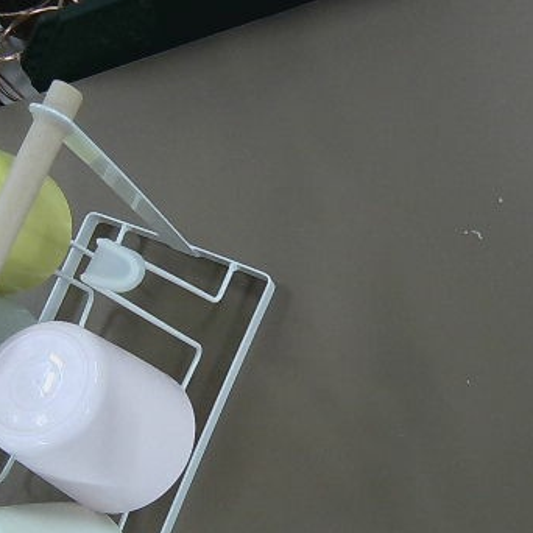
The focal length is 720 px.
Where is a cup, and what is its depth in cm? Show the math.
Pixel: (86, 415)
Opposite edges: (47, 481), (124, 351)
Apparent size = sqrt((124 - 47)**2 + (481 - 351)**2) = 151 px
Physical size ~ 6.4 cm
Depth = focal length * physical size / apparent size = 720 * 6.4 / 151 = 30.5 cm
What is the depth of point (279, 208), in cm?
46.6
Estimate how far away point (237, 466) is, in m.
0.436
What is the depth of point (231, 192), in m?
0.472
